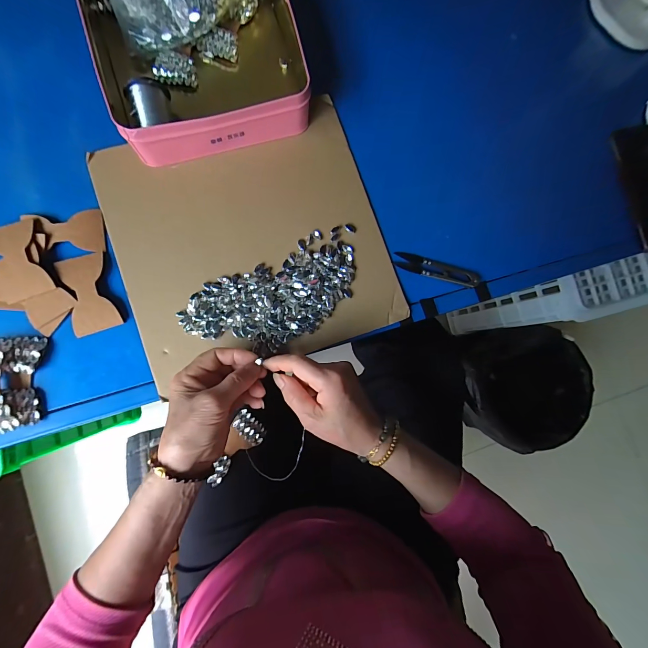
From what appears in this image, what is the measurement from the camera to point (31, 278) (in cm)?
32.4

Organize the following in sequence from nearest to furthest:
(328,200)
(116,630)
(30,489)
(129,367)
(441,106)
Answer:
1. (116,630)
2. (129,367)
3. (328,200)
4. (441,106)
5. (30,489)

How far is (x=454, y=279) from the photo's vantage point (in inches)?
14.90

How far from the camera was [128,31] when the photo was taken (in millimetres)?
342

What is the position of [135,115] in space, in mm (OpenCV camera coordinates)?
(-190, -211, 321)

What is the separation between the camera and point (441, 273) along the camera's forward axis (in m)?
0.378

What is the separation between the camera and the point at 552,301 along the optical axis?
1.843ft

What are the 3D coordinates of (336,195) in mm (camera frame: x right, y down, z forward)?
(15, -155, 382)

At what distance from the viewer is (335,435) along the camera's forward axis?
29.0 centimetres

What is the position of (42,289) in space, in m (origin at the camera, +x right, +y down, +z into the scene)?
(-0.289, -0.036, 0.326)

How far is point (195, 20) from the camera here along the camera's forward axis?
0.346 m

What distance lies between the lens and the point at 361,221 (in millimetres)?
377

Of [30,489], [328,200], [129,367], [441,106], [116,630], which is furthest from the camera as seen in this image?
[30,489]

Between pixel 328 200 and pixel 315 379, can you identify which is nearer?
pixel 315 379

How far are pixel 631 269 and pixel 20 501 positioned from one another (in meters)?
1.549

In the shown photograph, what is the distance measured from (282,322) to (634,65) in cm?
68.7

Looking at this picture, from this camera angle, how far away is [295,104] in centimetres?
33.6

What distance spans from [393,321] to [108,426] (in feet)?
2.216

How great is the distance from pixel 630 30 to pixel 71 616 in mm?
887

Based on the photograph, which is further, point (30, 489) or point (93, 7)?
point (30, 489)

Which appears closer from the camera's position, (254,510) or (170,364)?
(170,364)

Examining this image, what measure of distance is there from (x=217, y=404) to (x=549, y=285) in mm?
597

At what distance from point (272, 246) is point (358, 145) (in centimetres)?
43.7
